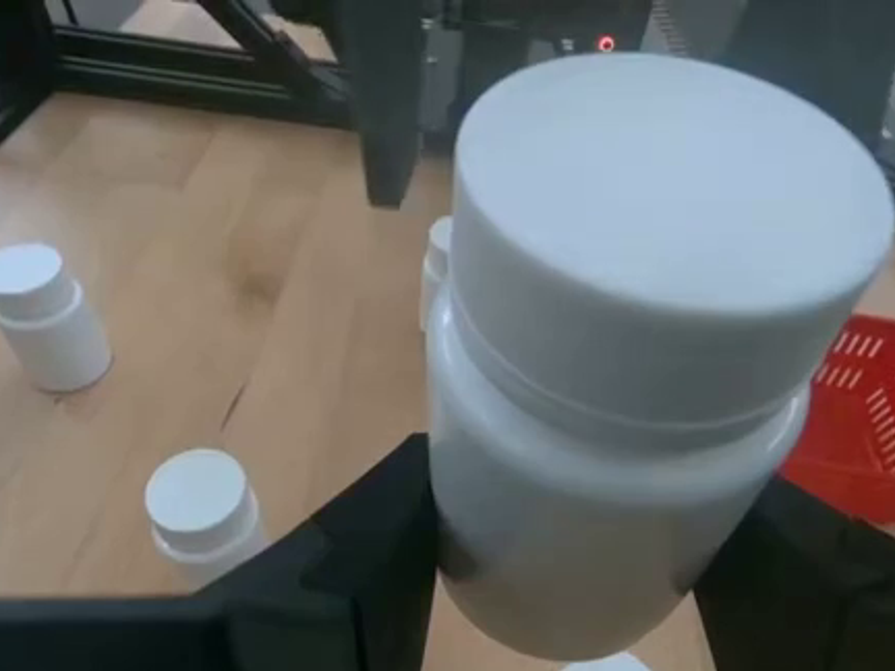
Would panning the wrist camera slightly left bring the red basket at (x=889, y=433) nearer the image centre?
=> No.
A vertical line starts at the photo's centre and slides sideways. To reach a side edge without ever crossing the red basket at (x=889, y=433), which way should it slide, left or right?
=> Left.
